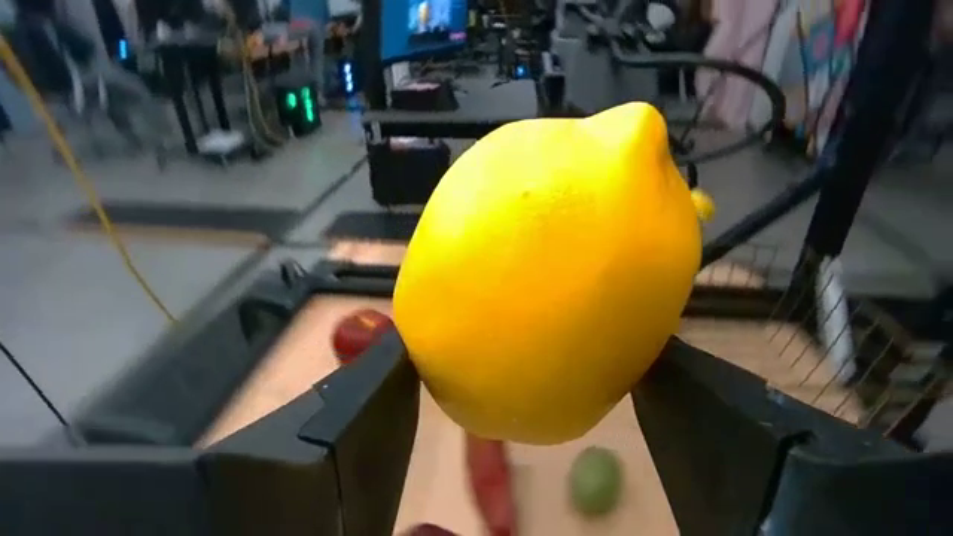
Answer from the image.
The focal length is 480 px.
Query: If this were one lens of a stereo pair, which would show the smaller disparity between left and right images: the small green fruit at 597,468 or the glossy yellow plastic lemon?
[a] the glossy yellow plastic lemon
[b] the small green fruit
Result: b
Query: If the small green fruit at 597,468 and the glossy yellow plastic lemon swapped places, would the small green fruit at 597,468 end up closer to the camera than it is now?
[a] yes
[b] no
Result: a
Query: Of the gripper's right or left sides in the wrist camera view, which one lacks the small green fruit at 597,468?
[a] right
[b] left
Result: b
